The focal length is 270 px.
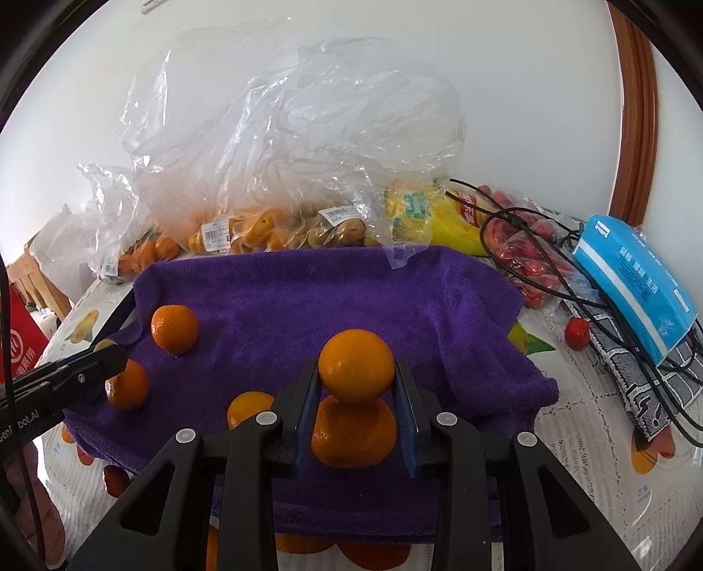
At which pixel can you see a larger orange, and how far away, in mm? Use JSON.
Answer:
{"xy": [354, 433], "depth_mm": 107}

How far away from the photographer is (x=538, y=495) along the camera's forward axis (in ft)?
0.14

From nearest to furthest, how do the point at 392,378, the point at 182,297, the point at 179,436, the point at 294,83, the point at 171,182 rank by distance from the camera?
the point at 179,436 < the point at 392,378 < the point at 294,83 < the point at 171,182 < the point at 182,297

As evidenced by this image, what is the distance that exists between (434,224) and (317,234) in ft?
0.40

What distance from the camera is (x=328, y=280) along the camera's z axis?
0.803 feet

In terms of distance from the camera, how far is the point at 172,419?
14.6 cm

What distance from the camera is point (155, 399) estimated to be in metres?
0.16

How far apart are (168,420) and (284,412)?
0.14m

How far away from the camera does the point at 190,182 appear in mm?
227

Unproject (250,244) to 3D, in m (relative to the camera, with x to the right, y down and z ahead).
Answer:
(-0.123, -0.063, 0.292)

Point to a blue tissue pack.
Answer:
(633, 281)

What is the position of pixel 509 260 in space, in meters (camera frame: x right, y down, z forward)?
(0.142, -0.036, 0.223)

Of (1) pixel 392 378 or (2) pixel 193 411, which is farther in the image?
(2) pixel 193 411

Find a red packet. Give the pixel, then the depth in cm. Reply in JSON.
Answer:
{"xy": [523, 255], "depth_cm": 22.3}

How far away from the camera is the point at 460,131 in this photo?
5.63 inches

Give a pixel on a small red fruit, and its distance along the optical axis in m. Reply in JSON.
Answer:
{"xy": [577, 333], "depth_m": 0.167}

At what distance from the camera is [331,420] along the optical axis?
111 millimetres

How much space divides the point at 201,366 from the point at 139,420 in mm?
72

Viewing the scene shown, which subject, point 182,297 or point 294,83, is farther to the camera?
point 182,297

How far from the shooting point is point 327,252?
0.775ft

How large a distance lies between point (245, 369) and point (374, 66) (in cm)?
22.6

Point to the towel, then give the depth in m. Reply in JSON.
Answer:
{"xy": [317, 290], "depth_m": 0.245}
